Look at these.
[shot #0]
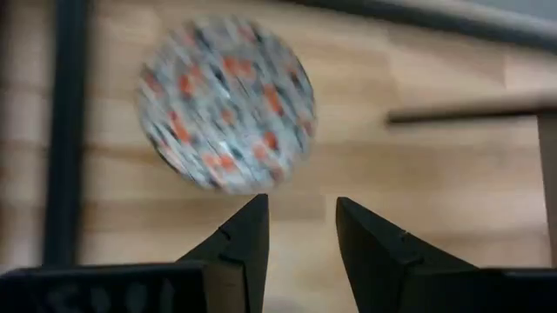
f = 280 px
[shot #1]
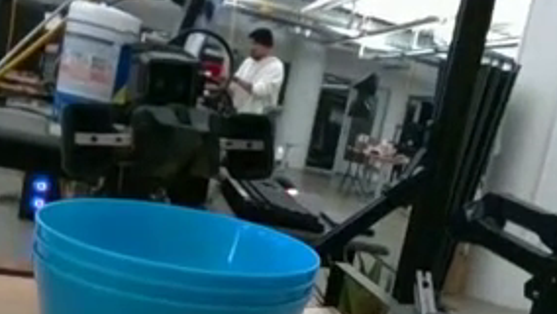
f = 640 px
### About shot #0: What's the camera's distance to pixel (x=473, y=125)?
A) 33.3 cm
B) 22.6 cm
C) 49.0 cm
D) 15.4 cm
A

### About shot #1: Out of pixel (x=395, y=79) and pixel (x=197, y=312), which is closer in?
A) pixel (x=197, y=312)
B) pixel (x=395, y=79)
A

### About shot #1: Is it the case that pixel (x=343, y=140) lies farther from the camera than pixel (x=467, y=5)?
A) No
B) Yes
B

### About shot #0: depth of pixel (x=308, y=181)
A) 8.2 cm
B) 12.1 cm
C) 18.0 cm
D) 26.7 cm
D

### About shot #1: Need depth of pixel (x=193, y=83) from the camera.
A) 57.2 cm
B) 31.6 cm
A

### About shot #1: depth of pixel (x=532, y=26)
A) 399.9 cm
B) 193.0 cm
A

